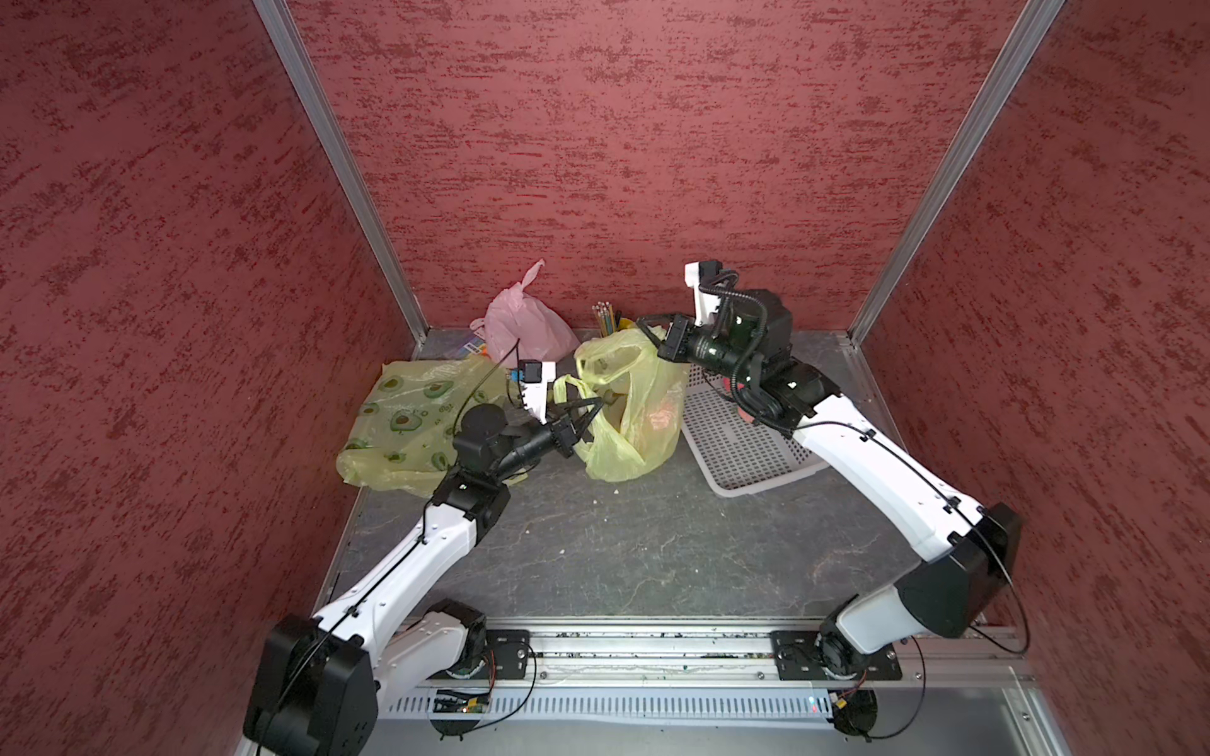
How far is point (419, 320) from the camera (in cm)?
122.0
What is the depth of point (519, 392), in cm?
65.1
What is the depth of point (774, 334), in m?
0.517
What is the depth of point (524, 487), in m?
0.945
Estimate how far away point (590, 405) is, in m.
0.715
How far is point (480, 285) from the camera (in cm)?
114.9
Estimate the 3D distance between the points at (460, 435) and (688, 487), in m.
0.538
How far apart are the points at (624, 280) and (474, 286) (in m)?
0.380
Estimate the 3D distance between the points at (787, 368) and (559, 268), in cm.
68.2
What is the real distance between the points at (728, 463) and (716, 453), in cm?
3.3
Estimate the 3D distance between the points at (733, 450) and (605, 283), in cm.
50.5
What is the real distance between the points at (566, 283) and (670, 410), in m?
0.515
